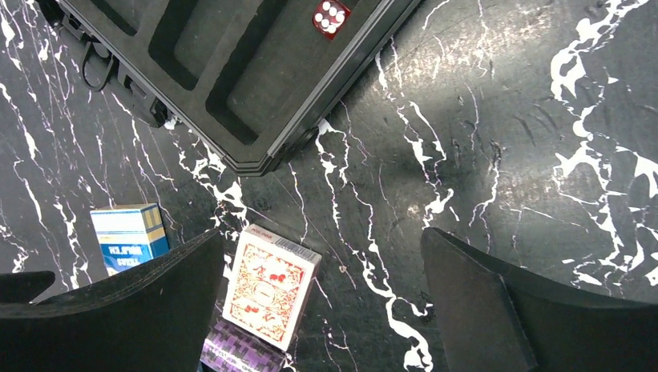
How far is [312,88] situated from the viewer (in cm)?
19.0

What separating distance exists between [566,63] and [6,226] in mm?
579

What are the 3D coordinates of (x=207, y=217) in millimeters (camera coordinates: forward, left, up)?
(306, 108, -28)

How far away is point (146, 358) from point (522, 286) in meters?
0.091

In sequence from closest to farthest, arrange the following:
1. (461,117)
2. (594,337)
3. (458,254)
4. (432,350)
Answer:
1. (594,337)
2. (458,254)
3. (461,117)
4. (432,350)

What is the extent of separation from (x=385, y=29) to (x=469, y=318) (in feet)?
0.512

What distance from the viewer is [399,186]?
0.793 feet

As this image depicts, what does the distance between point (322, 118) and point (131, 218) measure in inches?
7.99

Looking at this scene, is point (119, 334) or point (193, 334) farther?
point (193, 334)

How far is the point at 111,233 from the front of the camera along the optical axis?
32.1 cm

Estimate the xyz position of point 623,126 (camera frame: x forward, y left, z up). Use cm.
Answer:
(19.1, -16.3, 3.3)

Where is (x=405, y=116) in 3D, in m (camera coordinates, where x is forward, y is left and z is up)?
(0.229, -0.050, 0.046)

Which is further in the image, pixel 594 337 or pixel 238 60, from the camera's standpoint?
pixel 238 60

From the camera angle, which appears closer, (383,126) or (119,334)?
(119,334)

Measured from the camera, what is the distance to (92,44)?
26.5 centimetres

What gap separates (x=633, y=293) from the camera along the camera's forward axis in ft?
0.688

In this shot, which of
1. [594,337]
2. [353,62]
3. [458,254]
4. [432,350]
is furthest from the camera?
[432,350]

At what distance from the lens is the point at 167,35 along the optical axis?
0.732ft

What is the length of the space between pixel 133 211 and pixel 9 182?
209 millimetres

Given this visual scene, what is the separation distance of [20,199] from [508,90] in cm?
50.0

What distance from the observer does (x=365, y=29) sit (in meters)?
0.175

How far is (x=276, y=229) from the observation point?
0.933 feet

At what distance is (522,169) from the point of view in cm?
21.3
